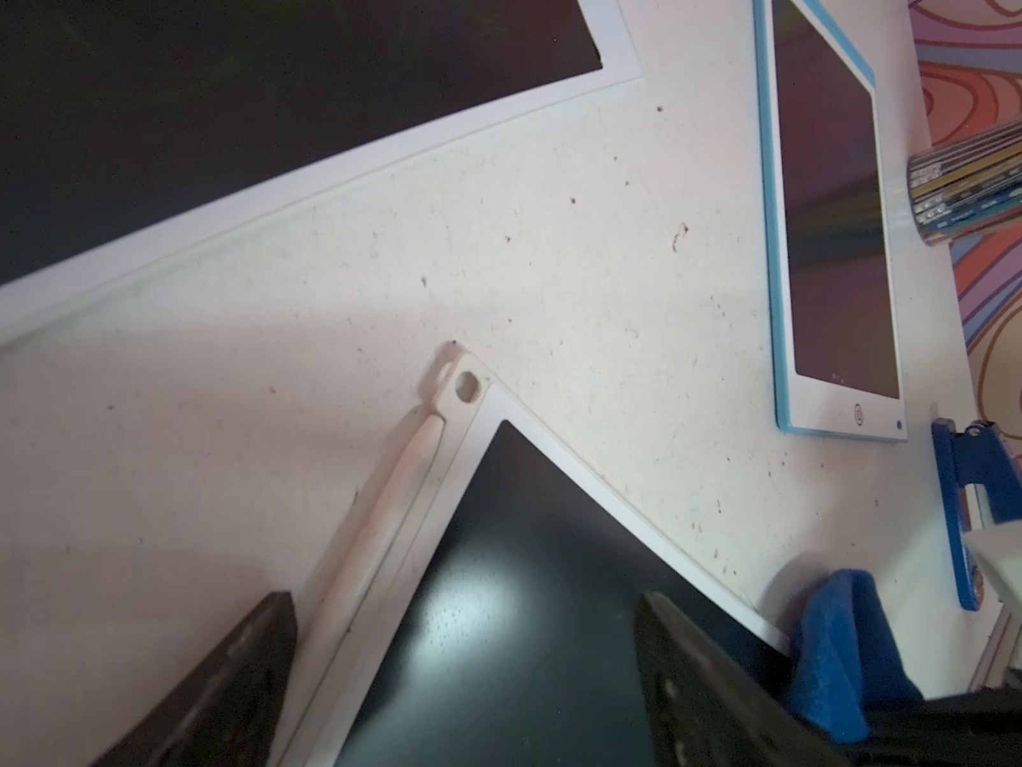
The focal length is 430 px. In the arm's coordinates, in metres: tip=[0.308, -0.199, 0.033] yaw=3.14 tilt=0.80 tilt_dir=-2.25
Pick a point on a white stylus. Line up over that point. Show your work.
White stylus: at (377, 518)
Where the gripper would land: (417, 591)
Gap right in the picture ≈ -0.011 m
Gap up in the picture ≈ 0.019 m
Picture right, in the arm's axes = (cos(yaw), sin(yaw)) = (cos(3.14), sin(3.14)) = (-1.000, 0.002)
Picture up, in the arm's axes = (-sin(yaw), cos(yaw)) = (-0.002, -1.000)
Move = gap right × picture right + gap up × picture up = -0.011 × (-1.000, 0.002) + 0.019 × (-0.002, -1.000) = (0.011, -0.019) m
Goal = tip + move = (0.308, -0.199) + (0.011, -0.019) = (0.319, -0.218) m
Distance to move = √(0.011² + (-0.019)²) = 0.022 m
Lined up before the move (within 0.02 m)? 0.022 ≥ 0.02, so no
